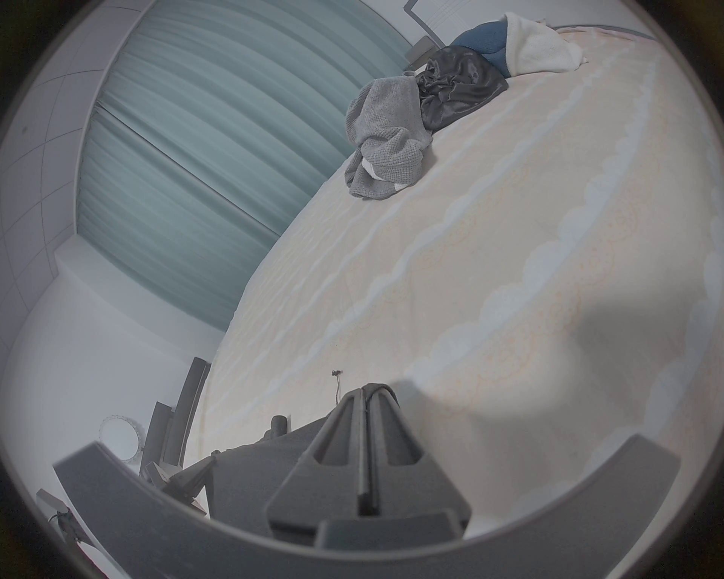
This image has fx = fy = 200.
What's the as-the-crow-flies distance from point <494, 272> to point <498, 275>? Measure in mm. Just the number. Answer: 3
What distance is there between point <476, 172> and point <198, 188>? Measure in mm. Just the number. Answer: 1772
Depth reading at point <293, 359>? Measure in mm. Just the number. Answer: 195
